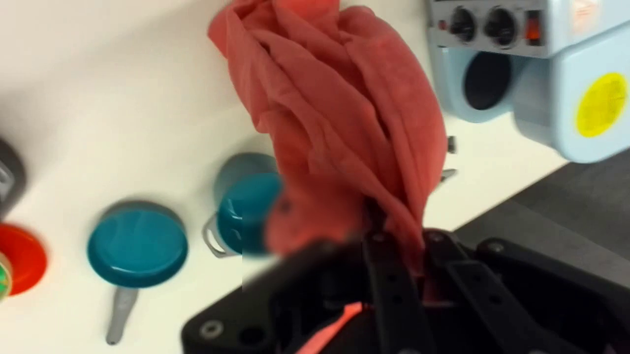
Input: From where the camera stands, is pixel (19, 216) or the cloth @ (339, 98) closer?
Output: the cloth @ (339, 98)
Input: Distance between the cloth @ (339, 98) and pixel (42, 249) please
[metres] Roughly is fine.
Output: 0.46 m
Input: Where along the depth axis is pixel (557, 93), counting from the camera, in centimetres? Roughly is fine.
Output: 35 cm
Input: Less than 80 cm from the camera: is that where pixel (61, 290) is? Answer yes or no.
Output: yes
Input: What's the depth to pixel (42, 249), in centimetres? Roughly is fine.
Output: 44 cm
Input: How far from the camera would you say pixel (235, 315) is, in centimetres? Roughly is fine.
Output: 9 cm
